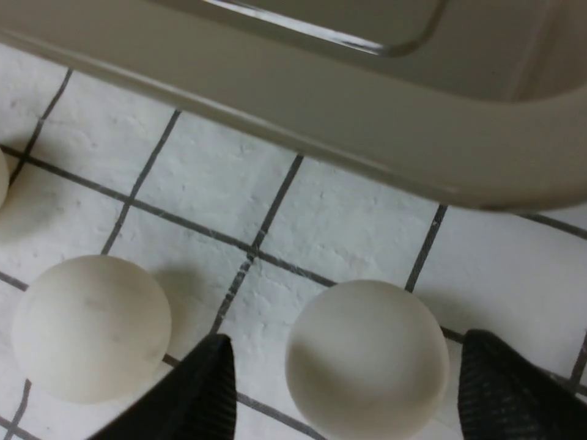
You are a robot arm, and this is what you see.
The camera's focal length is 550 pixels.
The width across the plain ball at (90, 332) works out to 0.039 m.
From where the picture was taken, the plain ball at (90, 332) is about 0.138 m away.
